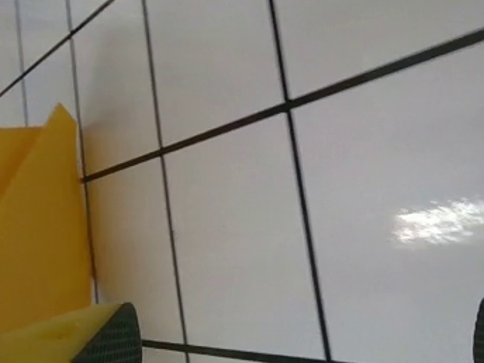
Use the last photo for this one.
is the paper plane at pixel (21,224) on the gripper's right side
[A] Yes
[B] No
[B] No
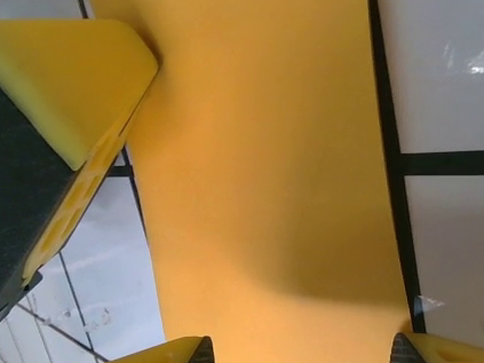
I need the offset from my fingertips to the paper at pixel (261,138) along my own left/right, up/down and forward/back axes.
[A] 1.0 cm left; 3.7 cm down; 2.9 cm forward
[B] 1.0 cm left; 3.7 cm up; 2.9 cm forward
[B] 1.0 cm left; 3.7 cm up; 2.9 cm forward
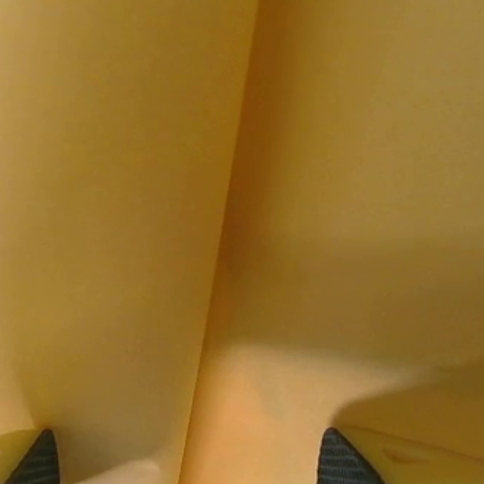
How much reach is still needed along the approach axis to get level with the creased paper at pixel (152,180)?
1.5 cm.
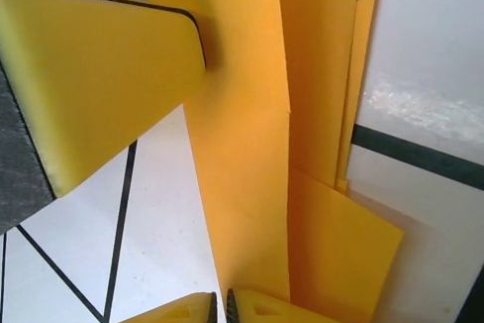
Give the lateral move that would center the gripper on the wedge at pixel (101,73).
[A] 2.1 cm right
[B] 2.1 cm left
[B] 2.1 cm left
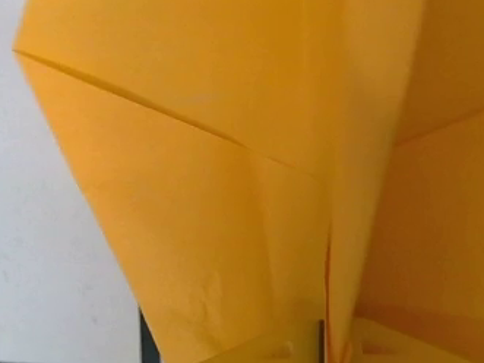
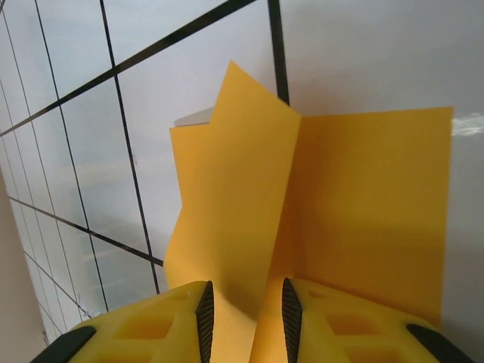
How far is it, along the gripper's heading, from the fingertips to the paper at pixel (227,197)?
1.4 cm.
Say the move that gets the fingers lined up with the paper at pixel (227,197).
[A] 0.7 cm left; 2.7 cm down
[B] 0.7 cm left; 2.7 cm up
[B] 0.7 cm left; 2.7 cm up
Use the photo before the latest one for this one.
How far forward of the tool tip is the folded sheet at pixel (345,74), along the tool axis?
2.0 cm.
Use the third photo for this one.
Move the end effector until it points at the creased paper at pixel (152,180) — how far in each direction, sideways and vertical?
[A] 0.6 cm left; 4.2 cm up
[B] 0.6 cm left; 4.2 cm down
[A] 0.6 cm left; 4.2 cm up
